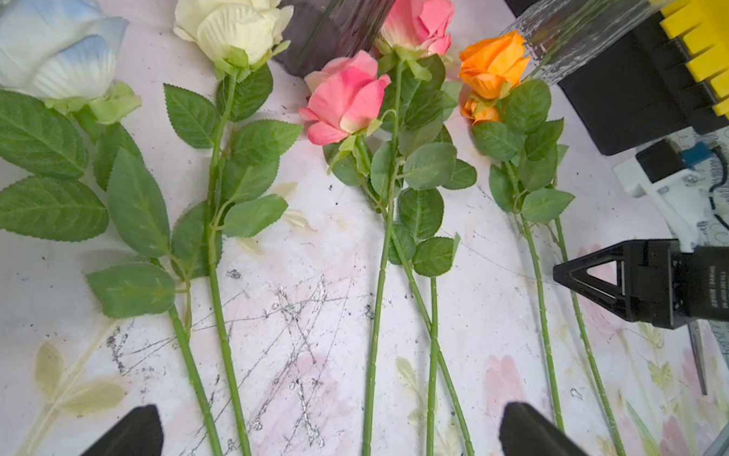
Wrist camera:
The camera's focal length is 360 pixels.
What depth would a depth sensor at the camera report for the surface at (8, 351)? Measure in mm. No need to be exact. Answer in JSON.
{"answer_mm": 174}
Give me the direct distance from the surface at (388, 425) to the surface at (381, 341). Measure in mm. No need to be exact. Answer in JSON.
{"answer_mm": 56}
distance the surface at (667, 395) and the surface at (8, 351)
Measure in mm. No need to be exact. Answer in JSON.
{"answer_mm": 644}
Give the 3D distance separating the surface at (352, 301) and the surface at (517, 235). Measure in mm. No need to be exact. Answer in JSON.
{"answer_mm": 224}
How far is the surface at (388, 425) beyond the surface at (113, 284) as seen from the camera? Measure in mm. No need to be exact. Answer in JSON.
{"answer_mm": 83}
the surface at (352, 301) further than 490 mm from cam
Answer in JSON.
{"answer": false}
